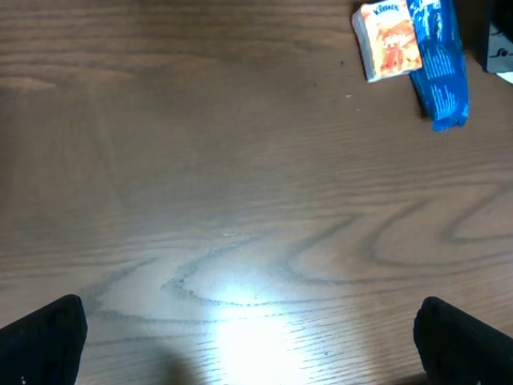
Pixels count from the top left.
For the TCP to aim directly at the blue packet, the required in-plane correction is two hundred three millimetres right and nineteen millimetres up.
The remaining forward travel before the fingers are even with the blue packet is three hundred ten millimetres.
